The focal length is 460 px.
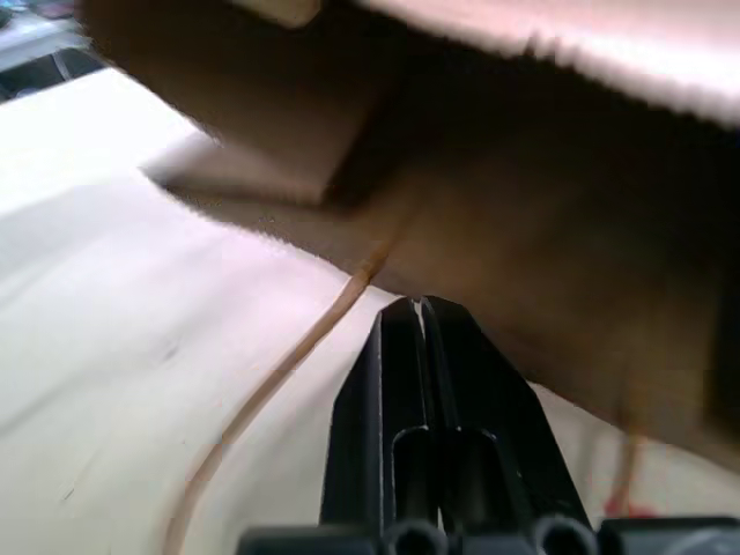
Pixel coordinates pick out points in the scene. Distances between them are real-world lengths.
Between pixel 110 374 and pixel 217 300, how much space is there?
46mm

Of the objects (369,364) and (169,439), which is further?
(169,439)

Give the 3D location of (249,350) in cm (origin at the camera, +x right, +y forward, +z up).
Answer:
(-4.1, 16.1, -2.6)

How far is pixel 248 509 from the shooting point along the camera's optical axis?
0.404 ft

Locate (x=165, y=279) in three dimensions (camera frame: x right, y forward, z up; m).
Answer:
(-0.085, 0.195, -0.001)

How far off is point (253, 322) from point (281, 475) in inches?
2.32

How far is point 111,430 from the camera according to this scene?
0.481 feet

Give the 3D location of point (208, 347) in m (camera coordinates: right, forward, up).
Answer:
(-0.057, 0.165, -0.026)

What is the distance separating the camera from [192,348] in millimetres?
166

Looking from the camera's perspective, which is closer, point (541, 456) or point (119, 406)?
point (541, 456)

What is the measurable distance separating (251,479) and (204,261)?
0.100 meters

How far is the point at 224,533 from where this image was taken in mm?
119

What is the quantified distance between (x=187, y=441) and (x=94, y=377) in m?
0.051

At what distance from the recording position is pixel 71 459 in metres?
0.141

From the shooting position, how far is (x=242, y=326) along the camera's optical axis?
6.62 inches

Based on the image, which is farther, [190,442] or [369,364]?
[190,442]

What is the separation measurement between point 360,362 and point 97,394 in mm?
127

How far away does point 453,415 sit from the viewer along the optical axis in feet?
0.205

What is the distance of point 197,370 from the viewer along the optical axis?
159 mm

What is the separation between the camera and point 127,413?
151 mm

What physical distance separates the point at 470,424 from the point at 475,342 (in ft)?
0.057
